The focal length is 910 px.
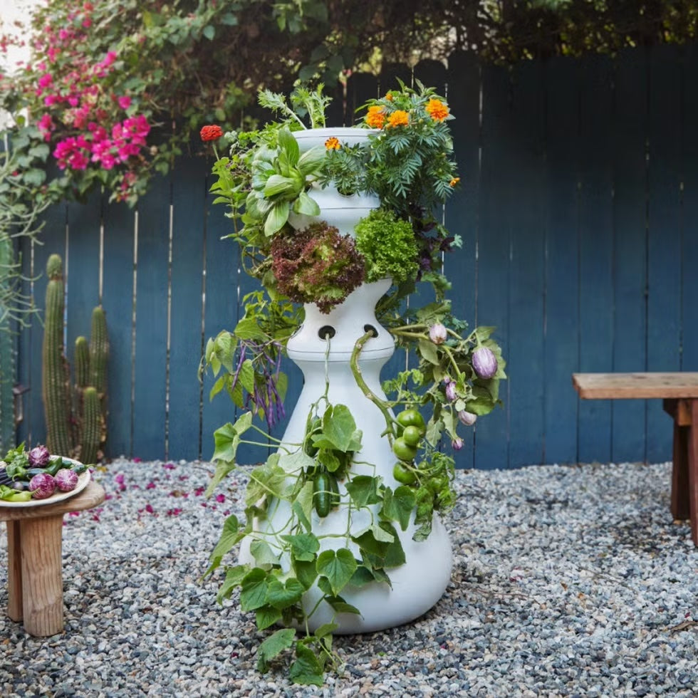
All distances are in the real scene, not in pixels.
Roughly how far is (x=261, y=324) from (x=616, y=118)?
7.93 ft

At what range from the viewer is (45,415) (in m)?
4.66

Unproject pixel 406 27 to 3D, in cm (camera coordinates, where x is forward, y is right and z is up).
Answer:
(438, 27, 154)

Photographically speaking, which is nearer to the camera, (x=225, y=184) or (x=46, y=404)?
(x=225, y=184)

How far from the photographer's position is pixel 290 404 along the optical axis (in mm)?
4598

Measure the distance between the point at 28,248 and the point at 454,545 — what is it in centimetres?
276

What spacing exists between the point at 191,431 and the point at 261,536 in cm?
220

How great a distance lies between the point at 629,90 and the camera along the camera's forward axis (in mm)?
4355

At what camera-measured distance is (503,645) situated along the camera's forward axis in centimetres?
254

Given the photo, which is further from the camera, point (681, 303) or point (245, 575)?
point (681, 303)

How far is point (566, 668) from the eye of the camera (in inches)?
95.2

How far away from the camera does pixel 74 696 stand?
7.51 ft

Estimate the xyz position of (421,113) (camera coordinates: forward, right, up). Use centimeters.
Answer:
(250, 20, 64)

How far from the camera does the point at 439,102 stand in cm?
249

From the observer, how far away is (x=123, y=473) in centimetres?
447

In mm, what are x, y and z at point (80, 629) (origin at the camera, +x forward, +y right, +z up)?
(2680, -789, -822)

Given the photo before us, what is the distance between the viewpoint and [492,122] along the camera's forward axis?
4.40m

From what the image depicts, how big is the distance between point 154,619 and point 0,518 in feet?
1.93

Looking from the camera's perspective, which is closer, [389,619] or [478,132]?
[389,619]

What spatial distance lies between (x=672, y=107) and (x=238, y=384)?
278cm

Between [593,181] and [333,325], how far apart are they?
2.31m
